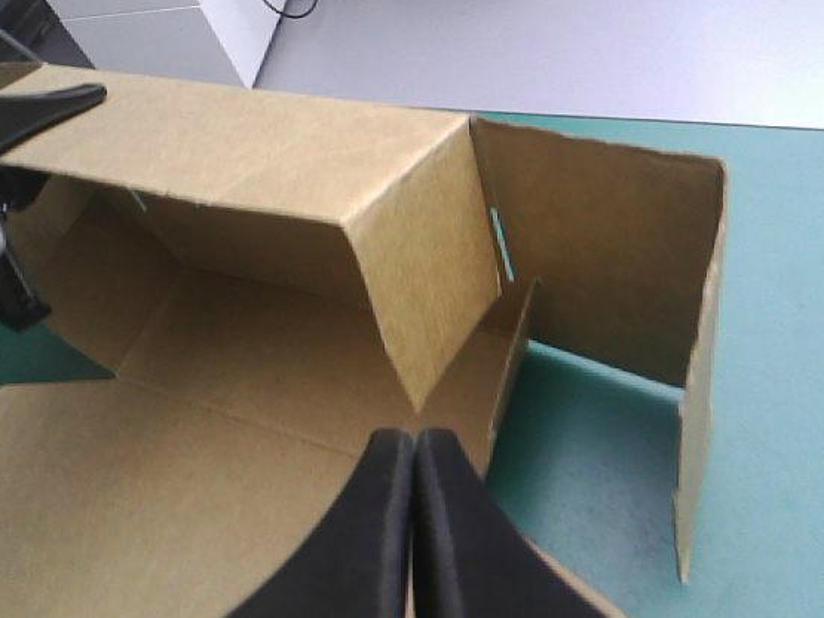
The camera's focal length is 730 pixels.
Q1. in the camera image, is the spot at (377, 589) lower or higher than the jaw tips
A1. Lower.

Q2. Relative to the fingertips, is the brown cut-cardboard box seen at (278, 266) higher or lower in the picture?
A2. Higher.

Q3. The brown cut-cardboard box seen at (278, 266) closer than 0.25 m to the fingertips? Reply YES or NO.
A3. NO.

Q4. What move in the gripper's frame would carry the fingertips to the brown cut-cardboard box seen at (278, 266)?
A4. 0.089 m left, 0.092 m down, 0.376 m forward.

